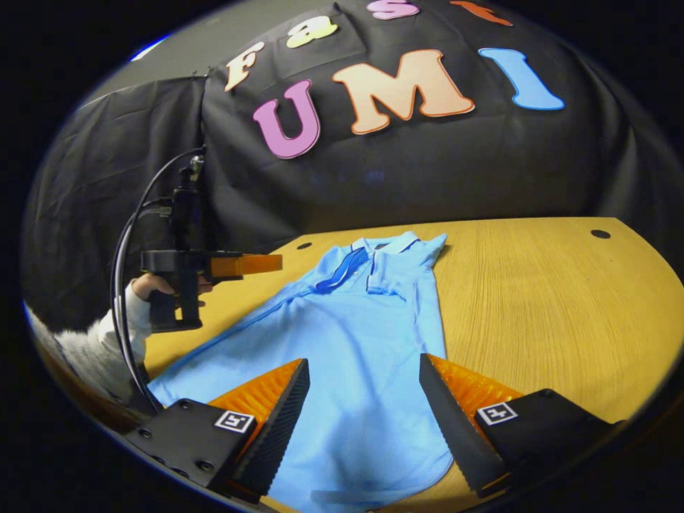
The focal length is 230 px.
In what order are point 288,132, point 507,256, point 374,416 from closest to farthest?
point 374,416, point 507,256, point 288,132

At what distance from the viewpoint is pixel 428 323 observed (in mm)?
240

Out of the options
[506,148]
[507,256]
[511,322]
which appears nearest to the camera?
[511,322]

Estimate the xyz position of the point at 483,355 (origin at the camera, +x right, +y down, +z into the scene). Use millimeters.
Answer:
(141, 113, 177)

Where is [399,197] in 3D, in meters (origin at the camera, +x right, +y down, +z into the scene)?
(0.167, -0.199, 0.642)

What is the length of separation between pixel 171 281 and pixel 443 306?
13.16 inches

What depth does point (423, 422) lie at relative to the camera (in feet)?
0.428

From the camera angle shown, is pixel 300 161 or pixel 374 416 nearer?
pixel 374 416

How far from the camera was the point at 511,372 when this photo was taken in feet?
0.464

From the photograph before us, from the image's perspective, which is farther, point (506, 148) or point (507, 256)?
point (506, 148)

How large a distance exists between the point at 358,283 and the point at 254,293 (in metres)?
0.235

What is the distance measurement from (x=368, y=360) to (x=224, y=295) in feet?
1.368

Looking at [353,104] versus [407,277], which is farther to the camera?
[353,104]

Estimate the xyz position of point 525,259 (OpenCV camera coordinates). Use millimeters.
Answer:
(321, 4, 307)

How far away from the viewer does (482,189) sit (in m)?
0.514

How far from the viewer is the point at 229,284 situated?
1.822ft

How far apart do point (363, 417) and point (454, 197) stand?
2.027ft

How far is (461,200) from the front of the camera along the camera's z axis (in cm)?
56.1

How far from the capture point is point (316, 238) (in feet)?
2.561

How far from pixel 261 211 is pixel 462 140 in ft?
2.548

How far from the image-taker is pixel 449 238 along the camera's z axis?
19.22 inches

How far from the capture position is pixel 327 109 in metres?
0.579

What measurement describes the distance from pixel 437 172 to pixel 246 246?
0.840 metres
